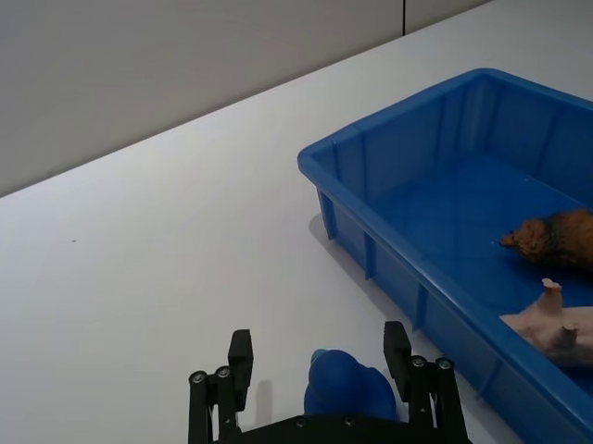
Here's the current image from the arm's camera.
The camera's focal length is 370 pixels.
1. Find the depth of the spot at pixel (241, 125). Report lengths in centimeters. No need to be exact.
41 centimeters.
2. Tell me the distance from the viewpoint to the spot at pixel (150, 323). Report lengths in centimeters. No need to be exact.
24 centimeters.
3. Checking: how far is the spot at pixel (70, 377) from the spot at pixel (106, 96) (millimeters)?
294 millimeters.
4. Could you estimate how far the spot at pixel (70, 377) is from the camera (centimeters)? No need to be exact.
22 centimeters.
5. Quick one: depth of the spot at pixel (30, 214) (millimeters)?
348 millimeters.
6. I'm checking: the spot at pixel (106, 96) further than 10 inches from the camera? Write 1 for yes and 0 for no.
1
